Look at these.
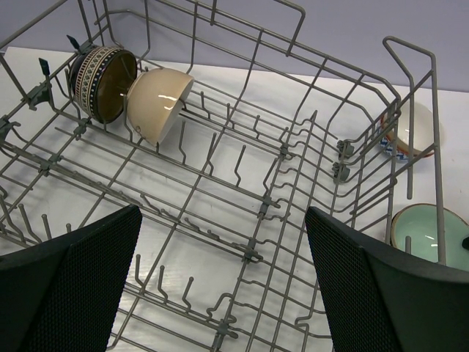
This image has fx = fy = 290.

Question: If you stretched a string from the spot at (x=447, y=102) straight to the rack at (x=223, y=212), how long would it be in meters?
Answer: About 0.636m.

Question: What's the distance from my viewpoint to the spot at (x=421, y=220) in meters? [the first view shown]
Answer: About 0.446m.

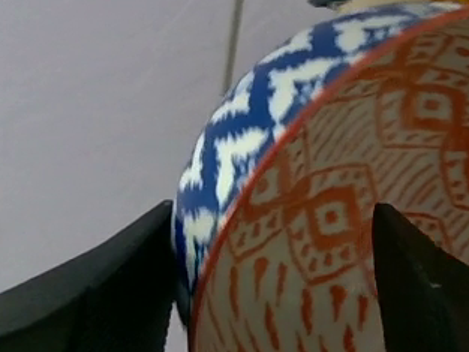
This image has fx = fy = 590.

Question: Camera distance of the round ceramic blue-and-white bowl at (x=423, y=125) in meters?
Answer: About 0.164m.

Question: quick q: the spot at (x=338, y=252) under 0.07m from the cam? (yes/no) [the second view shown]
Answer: No.

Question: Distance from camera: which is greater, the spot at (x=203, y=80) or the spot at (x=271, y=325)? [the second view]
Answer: The spot at (x=203, y=80).

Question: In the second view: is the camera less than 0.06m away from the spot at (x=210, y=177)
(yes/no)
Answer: No.

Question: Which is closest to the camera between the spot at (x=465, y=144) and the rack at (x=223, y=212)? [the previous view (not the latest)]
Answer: The rack at (x=223, y=212).

